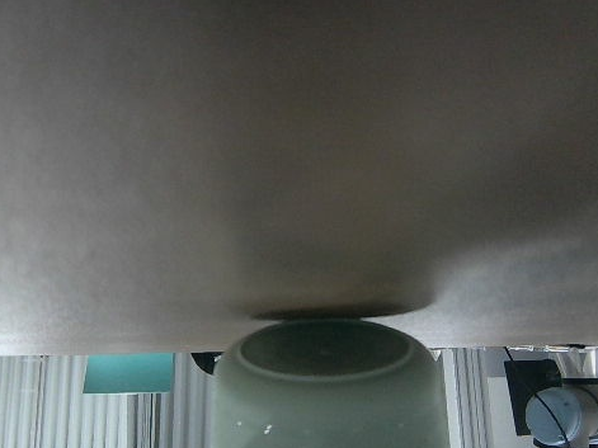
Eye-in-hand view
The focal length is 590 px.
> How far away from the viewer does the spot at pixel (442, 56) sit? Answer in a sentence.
The z-distance from the camera to the spot at pixel (442, 56) is 3 centimeters.
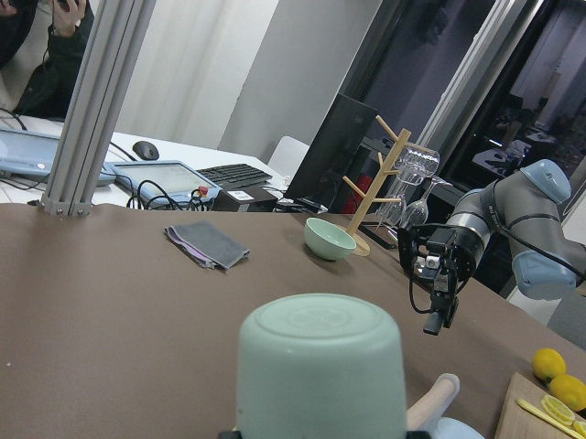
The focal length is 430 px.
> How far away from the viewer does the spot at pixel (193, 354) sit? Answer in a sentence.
The z-distance from the camera to the spot at pixel (193, 354) is 53 centimeters.
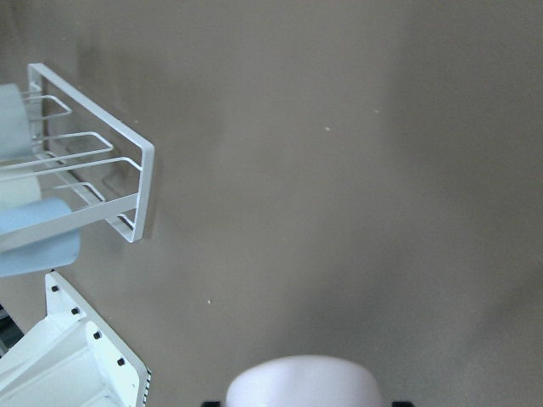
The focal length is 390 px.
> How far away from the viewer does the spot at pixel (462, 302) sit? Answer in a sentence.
The z-distance from the camera to the spot at pixel (462, 302) is 26 centimeters.
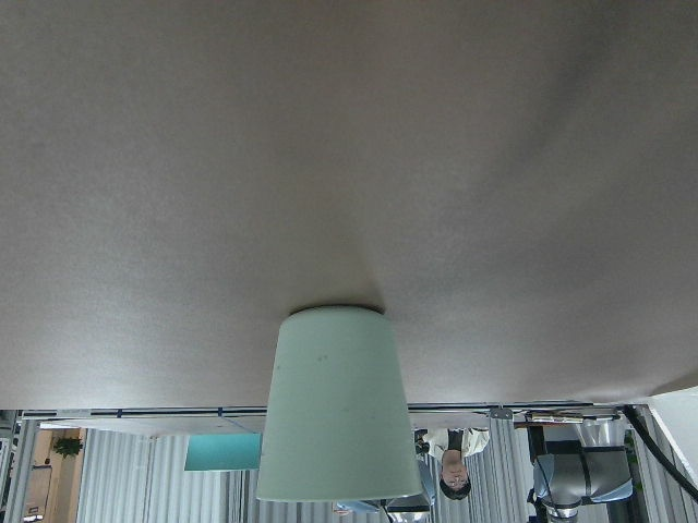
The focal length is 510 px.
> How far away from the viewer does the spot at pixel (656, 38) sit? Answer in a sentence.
The z-distance from the camera to the spot at pixel (656, 38) is 9 centimeters.
